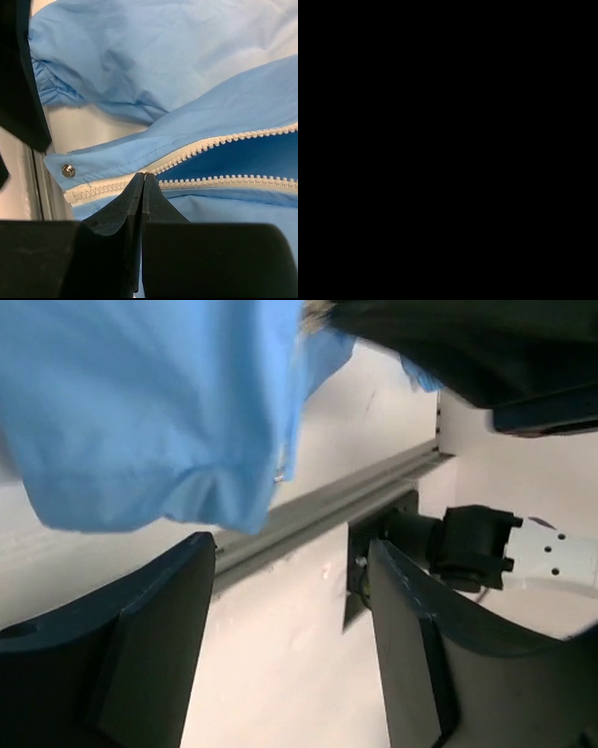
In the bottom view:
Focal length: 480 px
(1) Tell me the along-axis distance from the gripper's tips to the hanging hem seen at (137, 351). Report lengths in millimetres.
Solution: 36 millimetres.
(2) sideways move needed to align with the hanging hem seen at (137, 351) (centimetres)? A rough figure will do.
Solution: Left by 4 centimetres.
